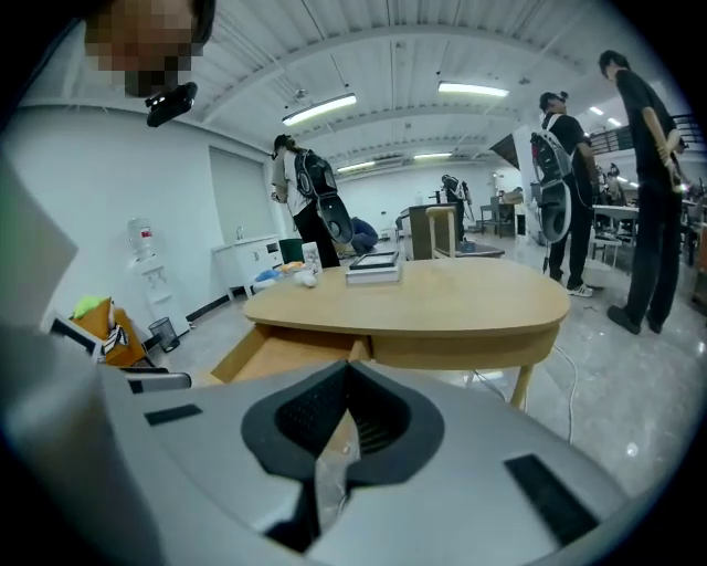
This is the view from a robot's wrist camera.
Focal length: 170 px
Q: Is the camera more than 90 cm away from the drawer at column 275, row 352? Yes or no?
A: No
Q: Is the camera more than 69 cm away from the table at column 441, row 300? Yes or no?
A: No
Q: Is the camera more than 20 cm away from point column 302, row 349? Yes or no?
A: Yes
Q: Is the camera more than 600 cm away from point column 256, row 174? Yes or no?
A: No
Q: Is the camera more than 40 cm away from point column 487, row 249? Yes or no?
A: Yes
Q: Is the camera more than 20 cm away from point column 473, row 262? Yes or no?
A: Yes
